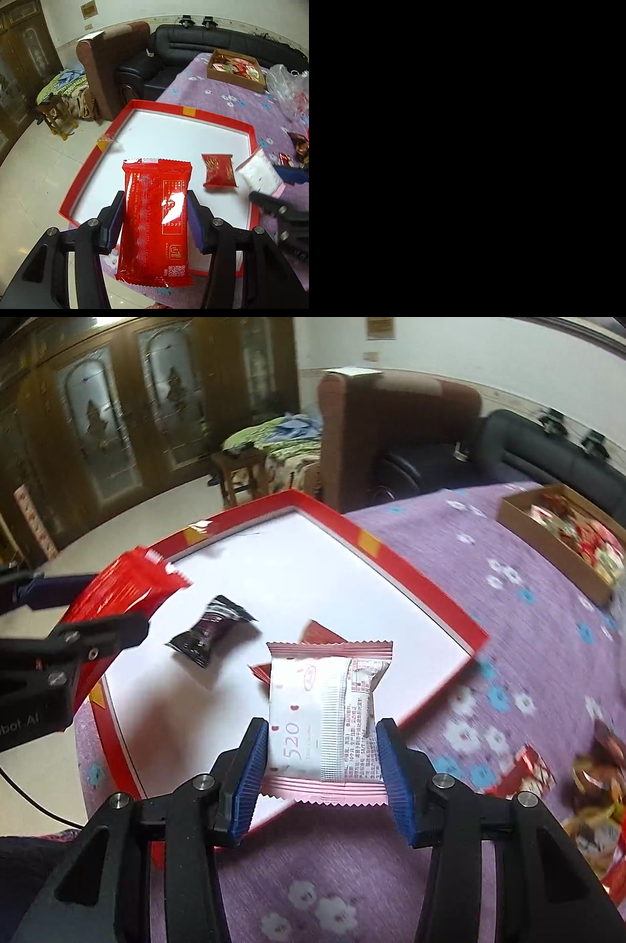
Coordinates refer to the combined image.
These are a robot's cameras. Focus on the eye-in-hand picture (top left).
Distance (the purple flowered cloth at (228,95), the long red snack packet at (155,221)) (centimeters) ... 38.2
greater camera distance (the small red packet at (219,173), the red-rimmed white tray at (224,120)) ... red-rimmed white tray
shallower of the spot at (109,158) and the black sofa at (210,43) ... spot at (109,158)
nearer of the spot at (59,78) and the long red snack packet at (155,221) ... long red snack packet at (155,221)
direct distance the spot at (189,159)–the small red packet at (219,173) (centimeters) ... 6.0
